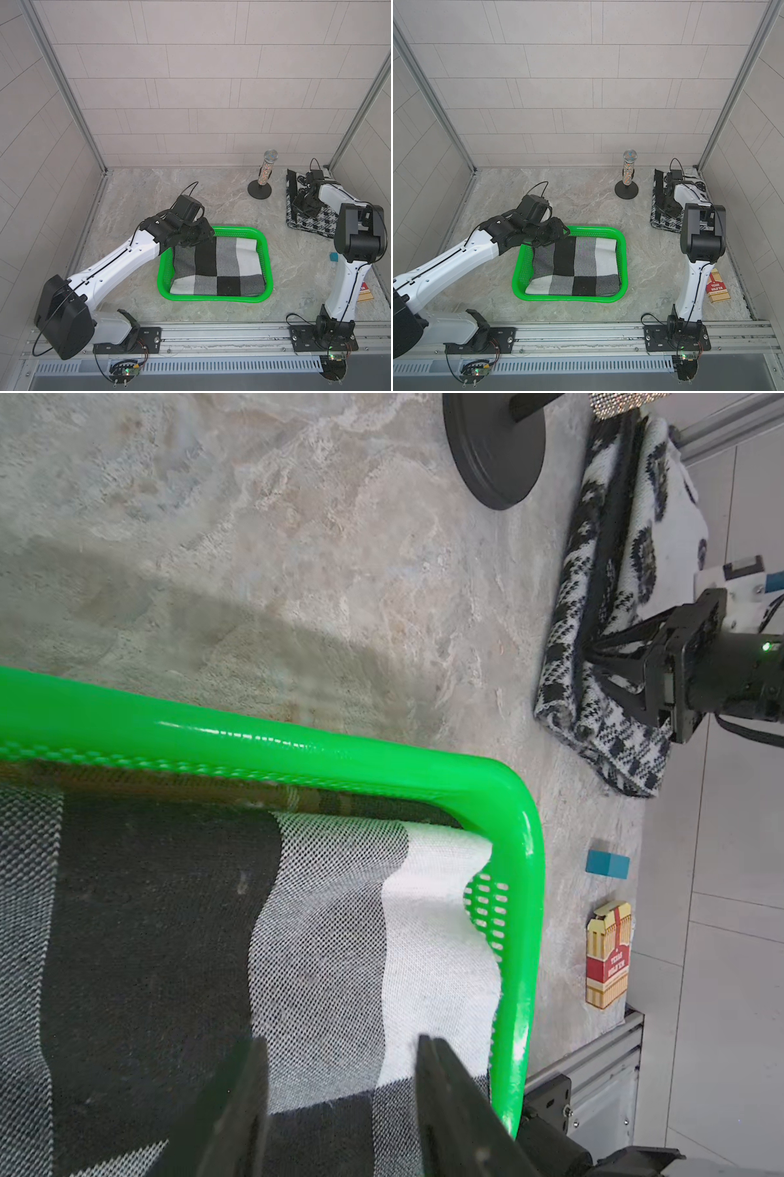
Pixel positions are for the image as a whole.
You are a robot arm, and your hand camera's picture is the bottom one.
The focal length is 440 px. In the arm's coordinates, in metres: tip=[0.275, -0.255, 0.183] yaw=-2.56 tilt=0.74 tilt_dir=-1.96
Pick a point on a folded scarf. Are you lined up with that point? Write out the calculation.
Folded scarf: at (143, 935)
Going straight down, the gripper lands at: (208, 917)
Gap right in the picture ≈ -0.023 m
Gap up in the picture ≈ -0.002 m
Picture right, in the arm's axes = (cos(yaw), sin(yaw)) = (cos(-2.56), sin(-2.56)) = (-0.836, -0.549)
Picture up, in the arm's axes = (-sin(yaw), cos(yaw)) = (0.549, -0.836)
Move = gap right · picture right + gap up · picture up = -0.023 · (-0.836, -0.549) + (-0.002) · (0.549, -0.836) = (0.018, 0.014) m
New position = tip + move = (0.275, -0.255) + (0.018, 0.014) = (0.293, -0.241) m
Distance to move = √(0.018² + 0.014²) = 0.023 m
Lined up (within 0.02 m)? 0.023 ≥ 0.02, so no
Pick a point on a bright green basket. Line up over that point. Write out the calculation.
Bright green basket: at (211, 732)
Going straight down, the gripper lands at: (208, 917)
Gap right in the picture ≈ -0.001 m
Gap up in the picture ≈ 0.065 m
Picture right, in the arm's axes = (cos(yaw), sin(yaw)) = (cos(-2.56), sin(-2.56)) = (-0.836, -0.549)
Picture up, in the arm's axes = (-sin(yaw), cos(yaw)) = (0.549, -0.836)
Move = gap right · picture right + gap up · picture up = -0.001 · (-0.836, -0.549) + 0.065 · (0.549, -0.836) = (0.037, -0.054) m
New position = tip + move = (0.275, -0.255) + (0.037, -0.054) = (0.312, -0.309) m
Distance to move = √(0.037² + (-0.054)²) = 0.065 m
Lined up already (within 0.02 m)? 0.065 ≥ 0.02, so no
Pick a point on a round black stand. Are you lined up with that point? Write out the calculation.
Round black stand: at (496, 448)
Going straight down, the gripper lands at: (208, 917)
Gap right in the picture ≈ 0.248 m
Gap up in the picture ≈ 0.277 m
Picture right, in the arm's axes = (cos(yaw), sin(yaw)) = (cos(-2.56), sin(-2.56)) = (-0.836, -0.549)
Picture up, in the arm's axes = (-sin(yaw), cos(yaw)) = (0.549, -0.836)
Move = gap right · picture right + gap up · picture up = 0.248 · (-0.836, -0.549) + 0.277 · (0.549, -0.836) = (-0.055, -0.368) m
New position = tip + move = (0.275, -0.255) + (-0.055, -0.368) = (0.220, -0.623) m
Distance to move = √((-0.055)² + (-0.368)²) = 0.372 m
Lined up (within 0.02 m)? 0.372 ≥ 0.02, so no
